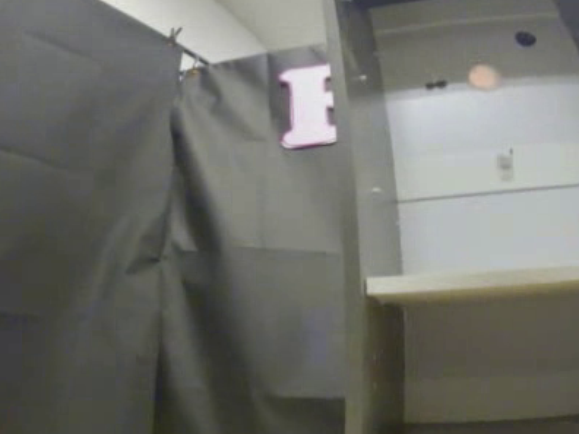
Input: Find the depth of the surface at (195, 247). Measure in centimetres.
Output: It's roughly 126.9 centimetres from the lens.
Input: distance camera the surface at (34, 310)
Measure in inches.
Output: Roughly 36.3 inches.
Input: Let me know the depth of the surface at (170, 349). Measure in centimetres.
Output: Estimated at 118.6 centimetres.
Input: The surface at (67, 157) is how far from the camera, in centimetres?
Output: I'd say 109.5 centimetres.
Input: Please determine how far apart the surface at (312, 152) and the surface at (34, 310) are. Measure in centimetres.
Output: Somewhere around 86.7 centimetres.
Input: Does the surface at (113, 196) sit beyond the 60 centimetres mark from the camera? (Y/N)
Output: Y.
